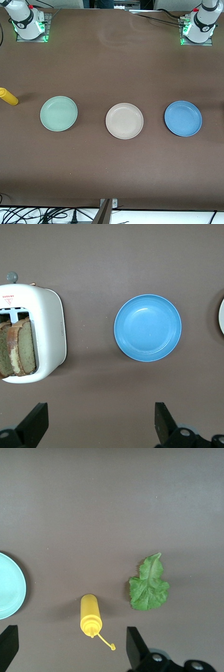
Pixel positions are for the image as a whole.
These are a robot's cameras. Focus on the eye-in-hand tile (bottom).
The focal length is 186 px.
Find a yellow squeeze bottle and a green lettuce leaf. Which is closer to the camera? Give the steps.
Yellow squeeze bottle: pixel (90, 615), depth: about 39.1 cm
Green lettuce leaf: pixel (150, 583), depth: about 51.1 cm
Depths: 39.1 < 51.1
Answer: yellow squeeze bottle
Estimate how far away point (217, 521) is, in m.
0.498
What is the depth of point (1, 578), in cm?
50.8
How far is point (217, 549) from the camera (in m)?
0.513
